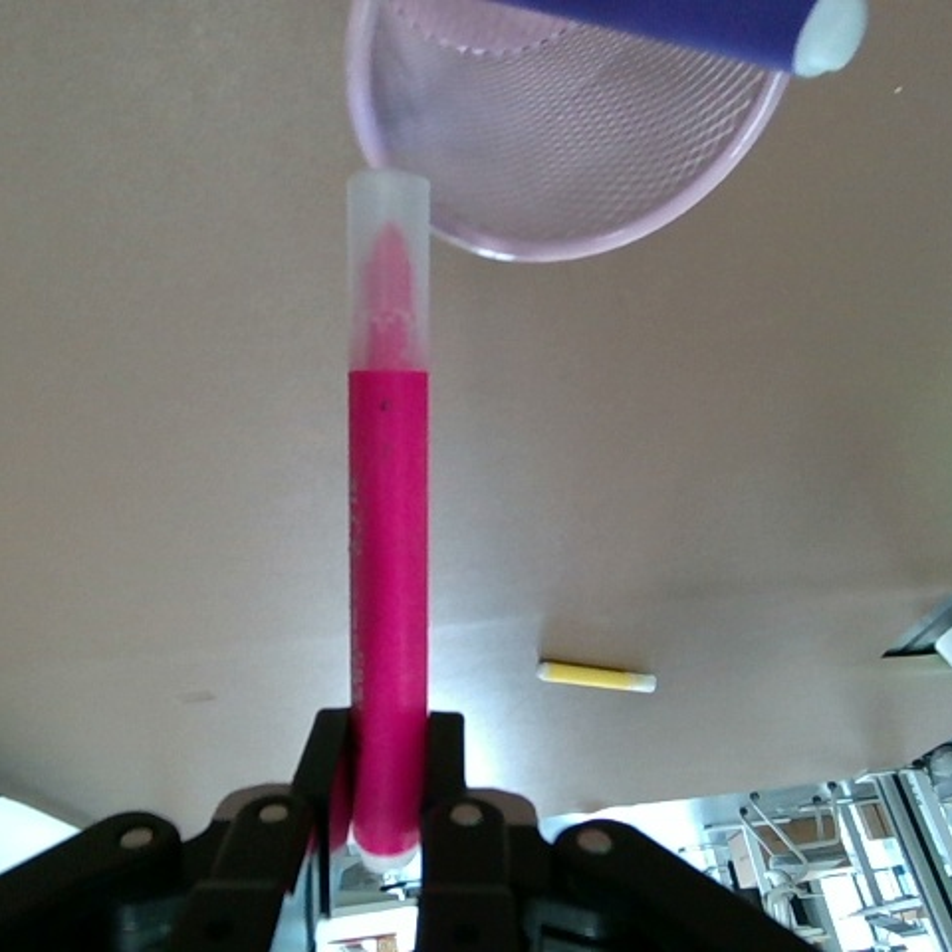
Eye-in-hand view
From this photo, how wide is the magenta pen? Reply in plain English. Edge to edge, the magenta pen spans 0.015 meters.
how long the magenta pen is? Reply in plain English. The longest side of the magenta pen is approximately 0.126 meters.
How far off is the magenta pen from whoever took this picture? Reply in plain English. In this image, the depth of the magenta pen is roughly 0.138 meters.
